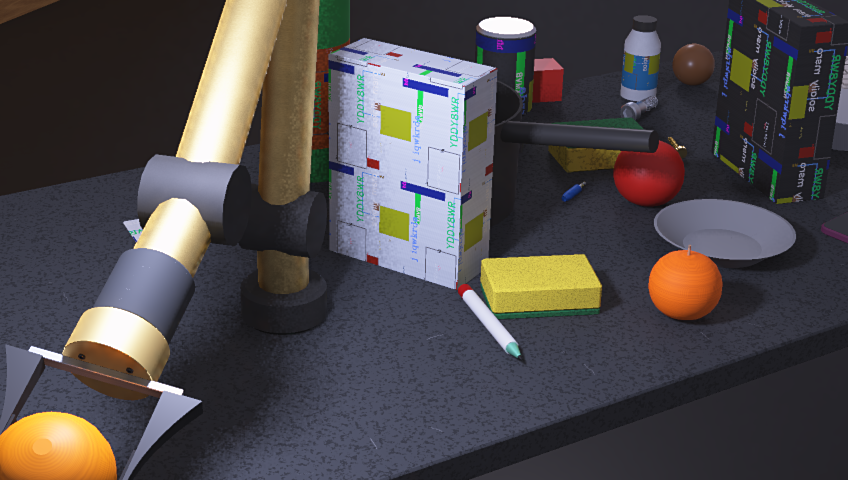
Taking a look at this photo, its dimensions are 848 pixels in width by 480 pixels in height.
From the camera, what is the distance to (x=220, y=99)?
1.091m

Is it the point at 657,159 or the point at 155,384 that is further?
the point at 657,159

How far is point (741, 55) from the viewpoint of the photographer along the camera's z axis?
164.4 cm

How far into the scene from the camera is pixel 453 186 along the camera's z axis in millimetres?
1367

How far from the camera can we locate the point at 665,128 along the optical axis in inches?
71.08

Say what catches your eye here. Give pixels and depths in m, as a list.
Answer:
- bottle (641,60): 1.865 m
- sponge (540,286): 1.355 m

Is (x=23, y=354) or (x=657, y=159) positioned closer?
(x=23, y=354)

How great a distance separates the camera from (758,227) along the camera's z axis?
5.014ft

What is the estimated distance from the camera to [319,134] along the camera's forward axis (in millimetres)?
1609

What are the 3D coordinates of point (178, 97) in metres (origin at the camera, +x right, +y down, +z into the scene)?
(-0.698, -0.405, 4.169)

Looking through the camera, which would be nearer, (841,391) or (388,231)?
(388,231)

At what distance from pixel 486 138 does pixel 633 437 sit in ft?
4.580

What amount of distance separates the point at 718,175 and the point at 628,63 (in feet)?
0.855

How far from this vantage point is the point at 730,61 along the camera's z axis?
65.74 inches

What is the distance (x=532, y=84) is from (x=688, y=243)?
0.399m

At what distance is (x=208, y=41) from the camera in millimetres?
4621

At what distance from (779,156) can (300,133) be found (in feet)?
1.918

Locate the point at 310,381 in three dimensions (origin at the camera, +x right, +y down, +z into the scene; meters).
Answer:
(-0.097, 0.121, 1.256)
